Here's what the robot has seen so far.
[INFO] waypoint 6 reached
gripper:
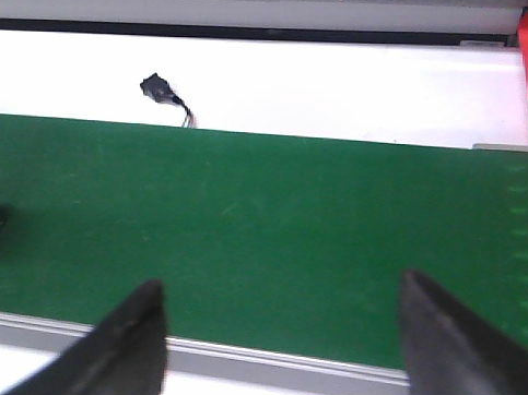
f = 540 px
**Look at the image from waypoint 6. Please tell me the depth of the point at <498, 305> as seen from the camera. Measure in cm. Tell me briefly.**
Somewhere near 29.0 cm.

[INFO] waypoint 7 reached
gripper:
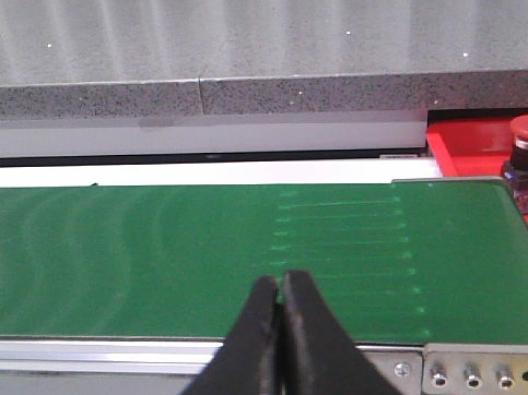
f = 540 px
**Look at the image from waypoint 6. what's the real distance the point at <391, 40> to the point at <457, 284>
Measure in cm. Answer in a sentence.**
They're about 29.0 cm apart.

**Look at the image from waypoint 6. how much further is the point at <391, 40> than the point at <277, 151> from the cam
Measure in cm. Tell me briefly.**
Just about 14.9 cm.

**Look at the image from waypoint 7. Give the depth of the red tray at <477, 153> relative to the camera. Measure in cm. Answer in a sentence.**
I'd estimate 53.5 cm.

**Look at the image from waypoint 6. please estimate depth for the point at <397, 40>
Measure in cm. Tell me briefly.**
Roughly 50.7 cm.

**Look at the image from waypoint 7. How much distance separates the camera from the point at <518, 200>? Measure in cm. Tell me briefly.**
Around 43.5 cm.

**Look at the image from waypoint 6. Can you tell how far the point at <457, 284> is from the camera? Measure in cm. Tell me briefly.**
Close to 29.8 cm.

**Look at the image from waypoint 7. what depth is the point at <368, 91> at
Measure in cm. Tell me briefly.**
Approximately 50.8 cm.

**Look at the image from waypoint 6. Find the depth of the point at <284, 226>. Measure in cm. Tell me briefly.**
Estimated at 32.9 cm.

